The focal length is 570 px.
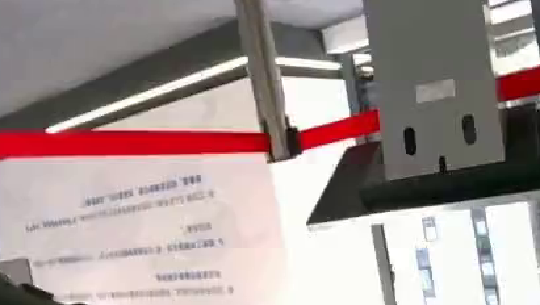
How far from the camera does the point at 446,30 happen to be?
94.3cm

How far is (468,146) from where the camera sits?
90.1cm

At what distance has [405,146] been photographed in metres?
0.959

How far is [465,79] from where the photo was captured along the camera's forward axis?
3.017ft
